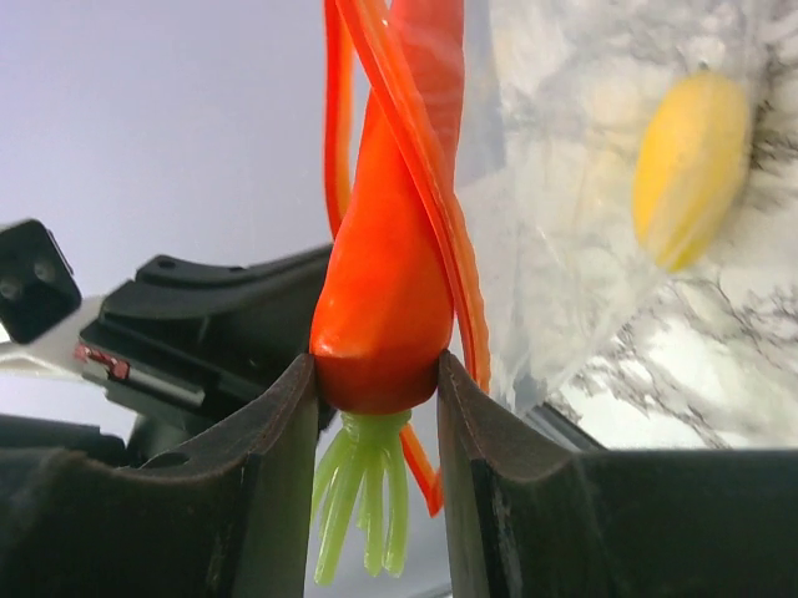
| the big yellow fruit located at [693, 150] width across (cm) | 6 |
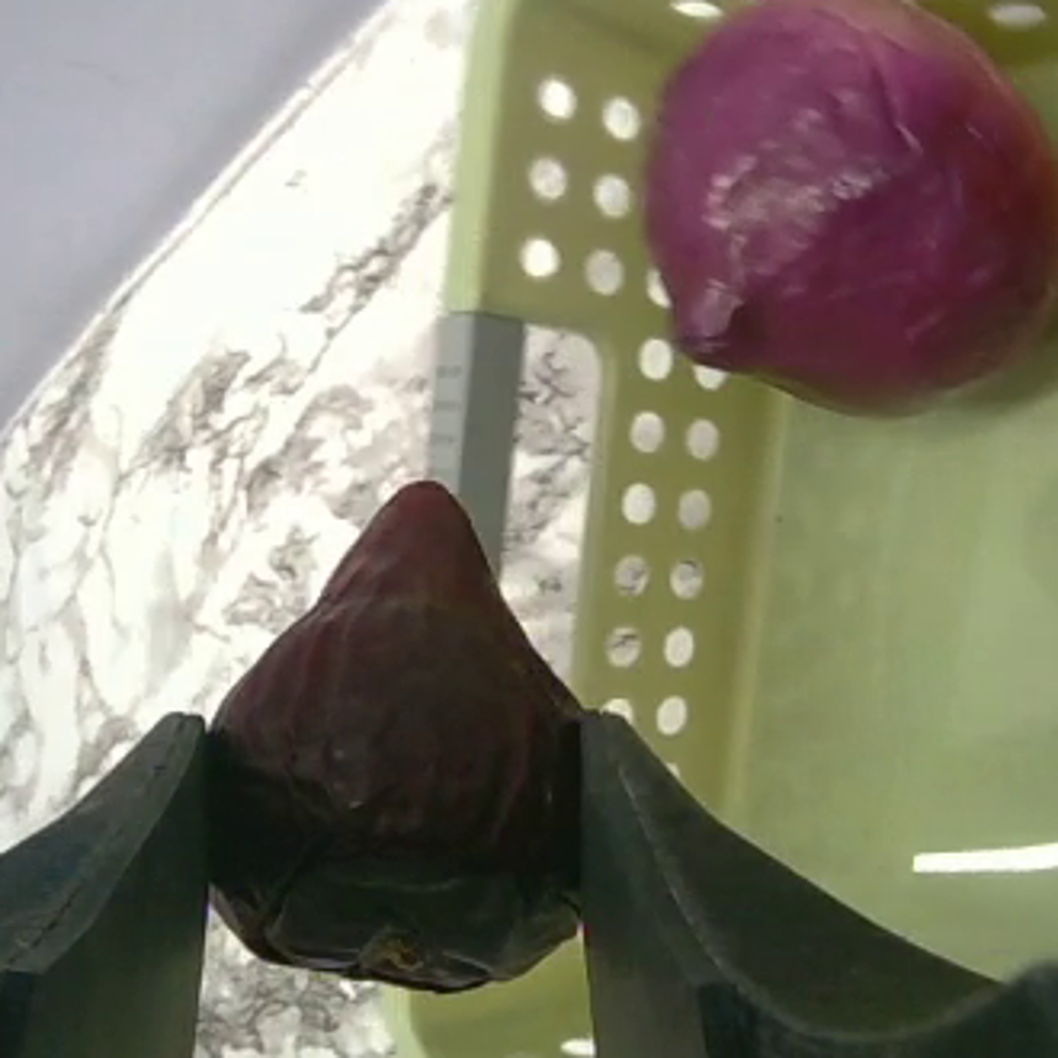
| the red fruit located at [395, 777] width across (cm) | 4 |
